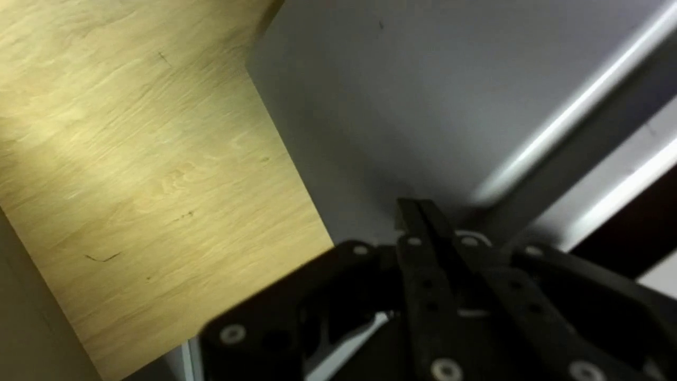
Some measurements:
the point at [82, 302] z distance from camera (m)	0.51
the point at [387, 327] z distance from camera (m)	0.09
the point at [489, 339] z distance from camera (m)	0.09
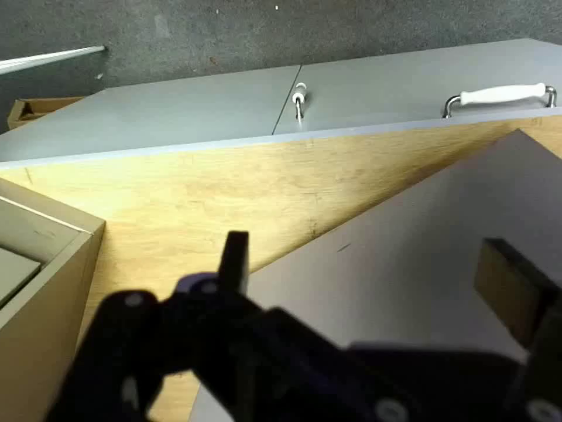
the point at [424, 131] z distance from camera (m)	0.51
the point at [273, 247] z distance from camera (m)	0.60
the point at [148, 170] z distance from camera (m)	0.56
